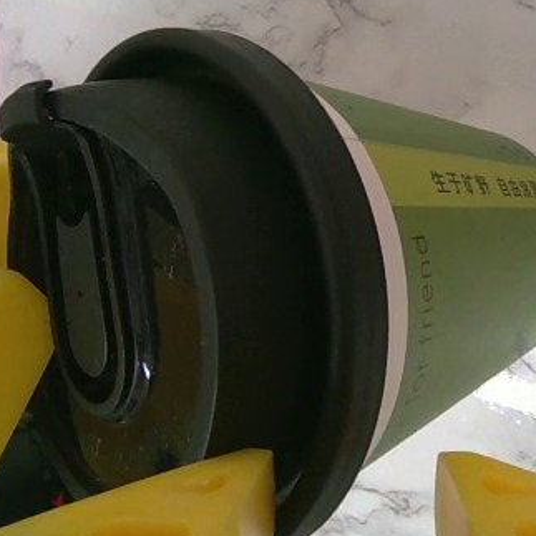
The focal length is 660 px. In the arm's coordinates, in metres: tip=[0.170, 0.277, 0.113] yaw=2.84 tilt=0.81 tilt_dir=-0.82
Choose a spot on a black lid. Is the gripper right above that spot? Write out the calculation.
Black lid: pixel (221, 292)
Spot straight below the gripper: (355, 481)
Error right in the image ≈ -0.007 m
Error up in the image ≈ 0.028 m
Image right, in the arm's axes = (cos(yaw), sin(yaw)) = (cos(2.84), sin(2.84)) = (-0.955, 0.297)
Image up, in the arm's axes = (-sin(yaw), cos(yaw)) = (-0.297, -0.955)
Move = error right × image right + error up × image up = -0.007 × (-0.955, 0.297) + 0.028 × (-0.297, -0.955) = (-0.002, -0.029) m
Target = tip + move = (0.170, 0.277) + (-0.002, -0.029) = (0.168, 0.248) m
Length of the move = √((-0.002)² + (-0.029)²) = 0.029 m
Lined up (within 0.02 m)? 0.029 ≥ 0.02, so no
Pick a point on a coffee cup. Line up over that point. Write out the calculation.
Coffee cup: pixel (468, 243)
Spot straight below the gripper: (355, 481)
Error right in the image ≈ -0.003 m
Error up in the image ≈ 0.033 m
Image right, in the arm's axes = (cos(yaw), sin(yaw)) = (cos(2.84), sin(2.84)) = (-0.955, 0.297)
Image up, in the arm's axes = (-sin(yaw), cos(yaw)) = (-0.297, -0.955)
Move = error right × image right + error up × image up = -0.003 × (-0.955, 0.297) + 0.033 × (-0.297, -0.955) = (-0.007, -0.032) m
Target = tip + move = (0.170, 0.277) + (-0.007, -0.032) = (0.163, 0.245) m
Length of the move = √((-0.007)² + (-0.032)²) = 0.033 m
Already lined up (within 0.02 m)? 0.033 ≥ 0.02, so no
